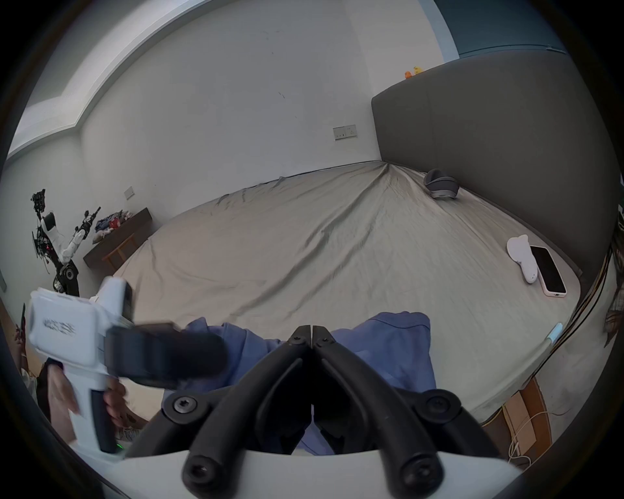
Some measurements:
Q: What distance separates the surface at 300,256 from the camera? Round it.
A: 42cm.
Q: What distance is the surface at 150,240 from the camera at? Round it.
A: 103cm.
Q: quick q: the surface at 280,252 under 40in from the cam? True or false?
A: True.
